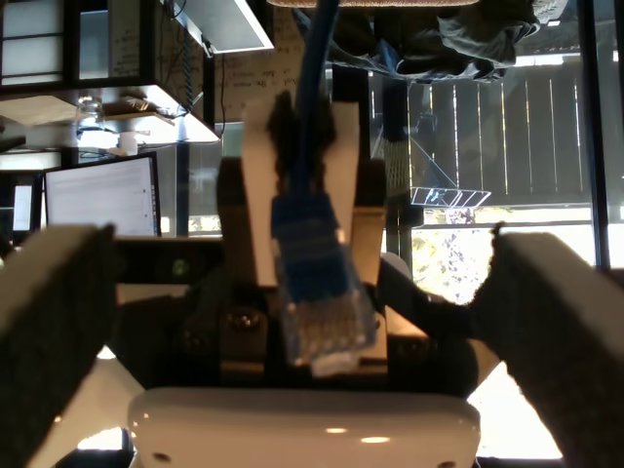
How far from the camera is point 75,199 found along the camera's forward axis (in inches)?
92.34

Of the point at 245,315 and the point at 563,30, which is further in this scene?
the point at 563,30

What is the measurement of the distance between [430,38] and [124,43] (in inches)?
52.92

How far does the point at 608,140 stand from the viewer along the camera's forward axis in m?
2.607

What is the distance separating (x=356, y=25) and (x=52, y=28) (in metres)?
1.336

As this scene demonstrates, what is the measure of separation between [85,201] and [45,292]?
7.822 feet

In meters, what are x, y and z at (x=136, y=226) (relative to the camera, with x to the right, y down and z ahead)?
(-0.665, -0.043, 2.281)

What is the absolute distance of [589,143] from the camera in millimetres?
2617

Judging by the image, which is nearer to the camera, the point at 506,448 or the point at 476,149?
the point at 506,448

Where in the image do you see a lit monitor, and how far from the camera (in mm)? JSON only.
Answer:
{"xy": [102, 196], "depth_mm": 2301}

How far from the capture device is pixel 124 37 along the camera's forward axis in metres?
2.561

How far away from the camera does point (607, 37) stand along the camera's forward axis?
2.640 m

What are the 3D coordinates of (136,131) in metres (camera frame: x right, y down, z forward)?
(-0.626, -0.385, 2.150)

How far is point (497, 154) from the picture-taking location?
290.1cm

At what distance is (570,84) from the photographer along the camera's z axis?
280.3 cm

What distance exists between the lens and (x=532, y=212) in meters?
2.905

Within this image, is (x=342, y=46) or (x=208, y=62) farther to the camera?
(x=208, y=62)

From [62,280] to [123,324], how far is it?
51 millimetres
